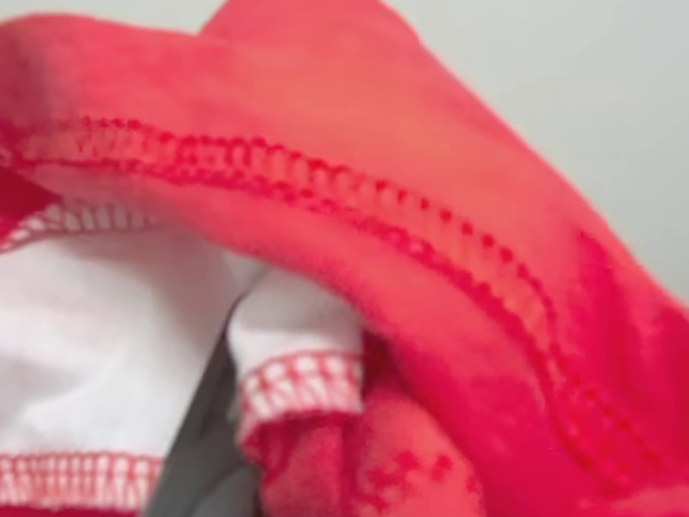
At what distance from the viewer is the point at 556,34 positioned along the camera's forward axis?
63.7 centimetres

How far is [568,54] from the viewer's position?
2.110 ft

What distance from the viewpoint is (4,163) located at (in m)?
0.091

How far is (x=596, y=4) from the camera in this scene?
0.616 meters
